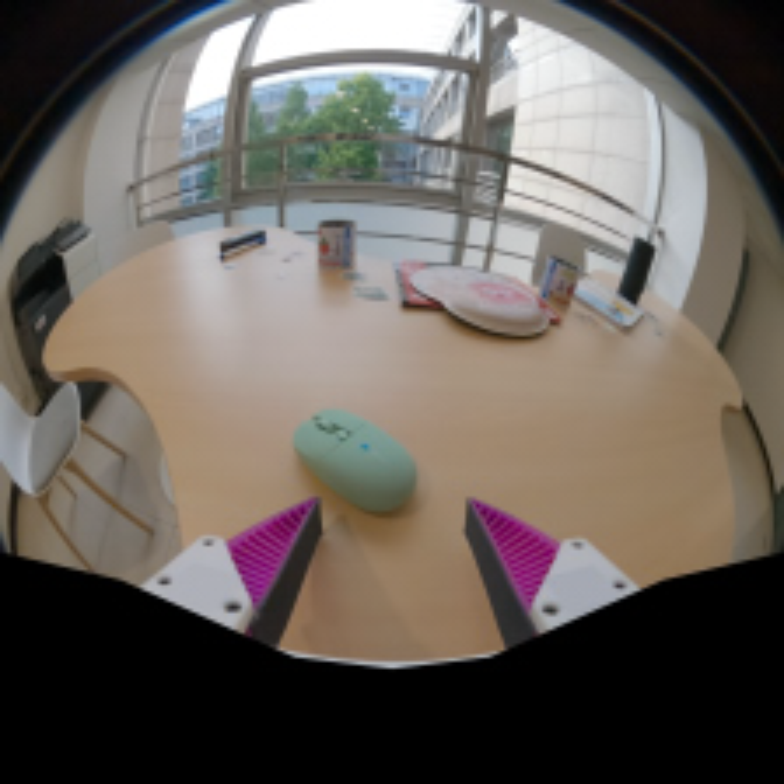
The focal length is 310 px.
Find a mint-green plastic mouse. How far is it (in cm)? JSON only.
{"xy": [362, 463], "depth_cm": 19.9}
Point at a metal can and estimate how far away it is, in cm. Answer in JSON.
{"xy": [337, 239], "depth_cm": 48.5}
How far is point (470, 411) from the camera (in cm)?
28.7
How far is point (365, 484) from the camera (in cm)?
19.3
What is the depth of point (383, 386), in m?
0.302
